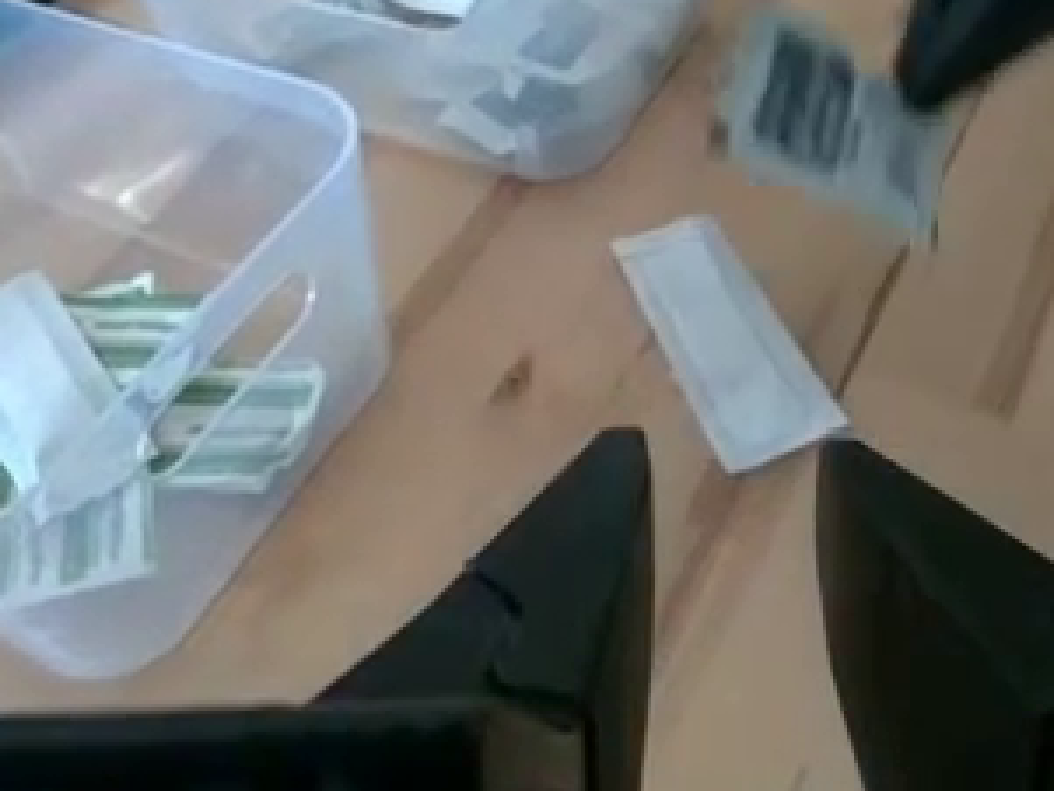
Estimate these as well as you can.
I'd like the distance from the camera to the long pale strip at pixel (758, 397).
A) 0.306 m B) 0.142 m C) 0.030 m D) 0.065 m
A
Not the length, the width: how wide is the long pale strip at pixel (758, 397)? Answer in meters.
0.032 m.
